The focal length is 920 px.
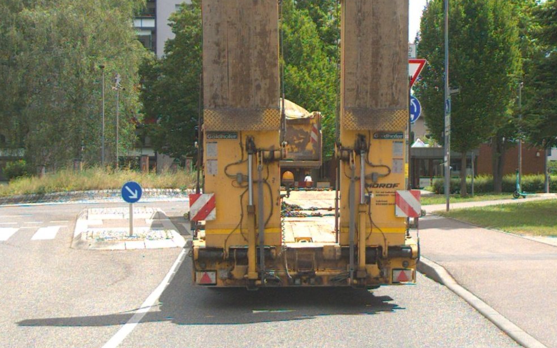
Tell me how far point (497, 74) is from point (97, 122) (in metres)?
31.3

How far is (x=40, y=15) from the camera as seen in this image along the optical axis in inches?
2415

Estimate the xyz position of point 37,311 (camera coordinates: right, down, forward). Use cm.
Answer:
(-262, 143, 996)

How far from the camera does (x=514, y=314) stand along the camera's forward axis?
962 cm

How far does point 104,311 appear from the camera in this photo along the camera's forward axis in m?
10.2

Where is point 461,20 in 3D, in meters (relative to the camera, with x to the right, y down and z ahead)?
(7.53, -6.01, 37.58)

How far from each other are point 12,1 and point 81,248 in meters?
50.6

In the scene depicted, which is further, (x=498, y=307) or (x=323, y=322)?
(x=498, y=307)

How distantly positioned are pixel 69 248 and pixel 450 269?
26.4 ft

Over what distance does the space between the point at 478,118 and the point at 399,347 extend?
3124 centimetres

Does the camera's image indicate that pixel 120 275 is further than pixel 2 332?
Yes

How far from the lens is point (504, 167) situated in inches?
2925

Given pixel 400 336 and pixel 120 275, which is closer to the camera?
pixel 400 336

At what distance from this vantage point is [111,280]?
506 inches

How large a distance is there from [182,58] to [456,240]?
44.6 m

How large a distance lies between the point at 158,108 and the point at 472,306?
53908 millimetres

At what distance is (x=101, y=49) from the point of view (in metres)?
62.1

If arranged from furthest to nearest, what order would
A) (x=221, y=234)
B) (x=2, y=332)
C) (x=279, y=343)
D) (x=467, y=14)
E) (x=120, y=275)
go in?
(x=467, y=14) → (x=120, y=275) → (x=221, y=234) → (x=2, y=332) → (x=279, y=343)

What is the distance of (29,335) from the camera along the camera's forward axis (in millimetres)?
8610

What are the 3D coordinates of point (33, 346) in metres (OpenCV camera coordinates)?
(-2.13, 1.43, 8.00)

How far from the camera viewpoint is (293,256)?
10157 mm

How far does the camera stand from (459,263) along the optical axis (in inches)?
535

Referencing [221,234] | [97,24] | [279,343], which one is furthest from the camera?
[97,24]
